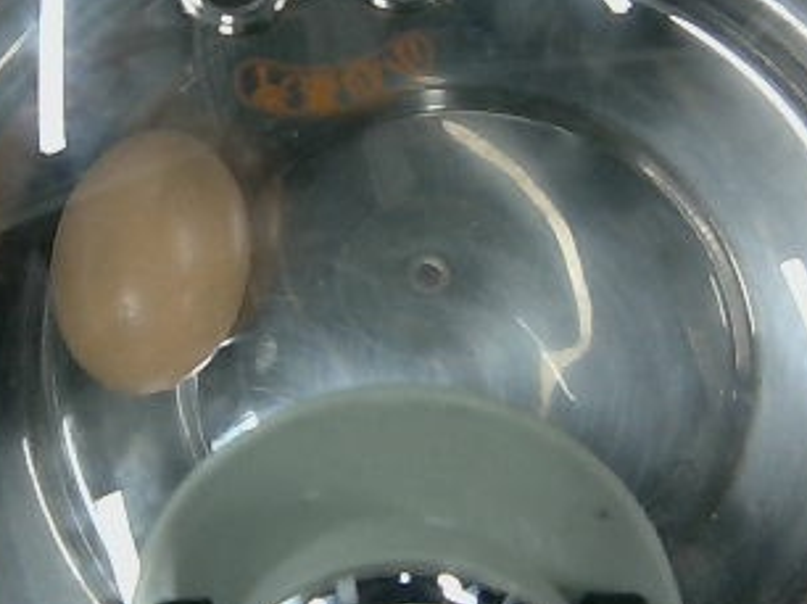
* **width across the egg at pixel (154, 228):** 3.7 centimeters.
* **the egg at pixel (154, 228) depth (from camera):** 22.6 centimeters.
